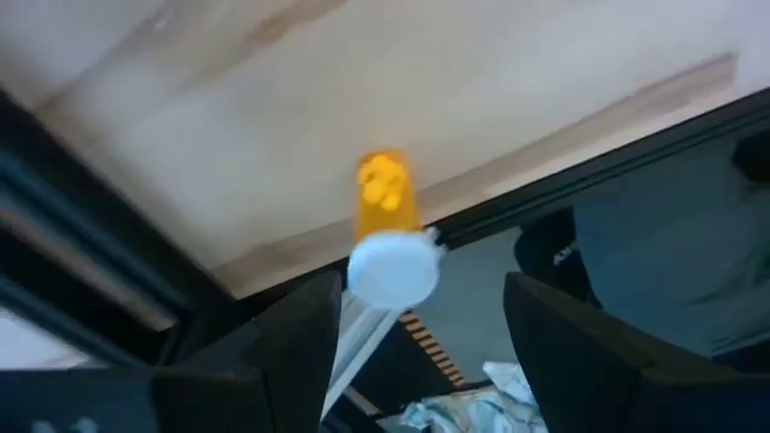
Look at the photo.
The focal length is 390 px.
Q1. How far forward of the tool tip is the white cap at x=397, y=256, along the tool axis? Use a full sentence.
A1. The forward distance from the fingertips along the gripper's pointing direction to the white cap at x=397, y=256 is 0.016 m.

